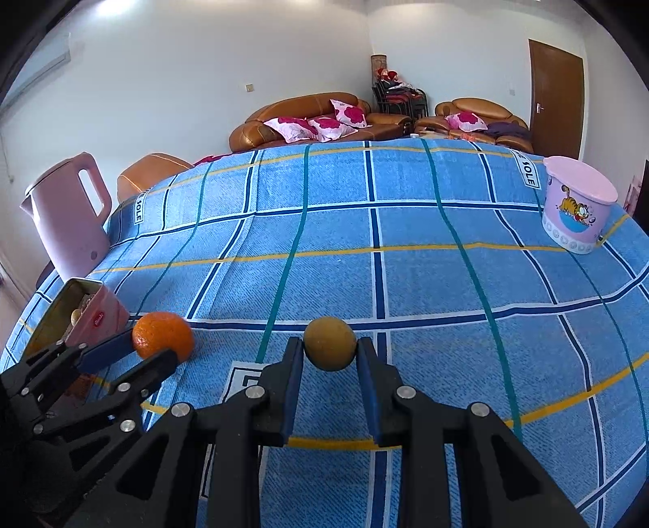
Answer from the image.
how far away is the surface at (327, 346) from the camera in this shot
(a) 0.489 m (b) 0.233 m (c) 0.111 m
c
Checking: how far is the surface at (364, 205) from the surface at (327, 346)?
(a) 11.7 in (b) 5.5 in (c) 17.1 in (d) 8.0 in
d
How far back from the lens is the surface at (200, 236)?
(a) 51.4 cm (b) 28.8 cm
b
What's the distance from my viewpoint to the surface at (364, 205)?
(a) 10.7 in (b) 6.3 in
a
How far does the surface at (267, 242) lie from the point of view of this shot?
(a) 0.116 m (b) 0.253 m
b
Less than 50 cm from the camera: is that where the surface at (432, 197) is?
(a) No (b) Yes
b
